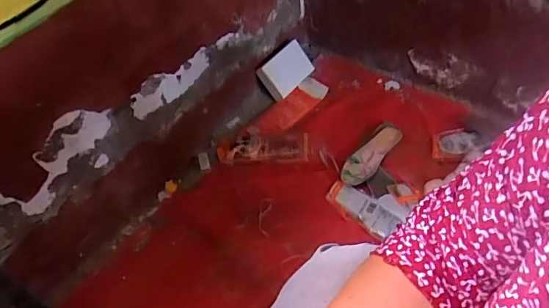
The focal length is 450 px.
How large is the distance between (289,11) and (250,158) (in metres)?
0.42

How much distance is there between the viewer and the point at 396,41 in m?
1.14

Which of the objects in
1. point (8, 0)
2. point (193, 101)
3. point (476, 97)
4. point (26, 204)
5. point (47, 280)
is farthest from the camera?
point (476, 97)

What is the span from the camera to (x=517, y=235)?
283 millimetres

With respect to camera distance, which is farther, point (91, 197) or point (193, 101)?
point (193, 101)

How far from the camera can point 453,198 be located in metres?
0.33

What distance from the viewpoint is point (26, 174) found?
0.75 m

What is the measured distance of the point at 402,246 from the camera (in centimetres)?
35.0

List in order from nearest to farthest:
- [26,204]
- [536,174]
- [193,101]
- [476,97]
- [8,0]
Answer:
1. [536,174]
2. [8,0]
3. [26,204]
4. [193,101]
5. [476,97]

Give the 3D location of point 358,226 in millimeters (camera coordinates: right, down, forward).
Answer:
(181, 156, 962)

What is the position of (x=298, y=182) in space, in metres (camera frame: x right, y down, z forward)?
(0.056, 0.067, 1.049)

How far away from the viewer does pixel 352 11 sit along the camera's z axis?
121.5 cm

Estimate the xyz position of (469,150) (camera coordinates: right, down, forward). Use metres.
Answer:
(0.468, -0.008, 1.068)

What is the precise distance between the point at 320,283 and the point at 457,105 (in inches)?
36.28

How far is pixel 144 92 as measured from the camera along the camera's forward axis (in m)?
0.90

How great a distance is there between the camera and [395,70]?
4.032ft

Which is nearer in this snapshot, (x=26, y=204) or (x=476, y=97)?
(x=26, y=204)

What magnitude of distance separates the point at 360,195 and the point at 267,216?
8.35 inches

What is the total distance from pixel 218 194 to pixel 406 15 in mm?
631

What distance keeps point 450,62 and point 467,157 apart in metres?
0.24

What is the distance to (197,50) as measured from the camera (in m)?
0.97

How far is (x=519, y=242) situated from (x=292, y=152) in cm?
83.1
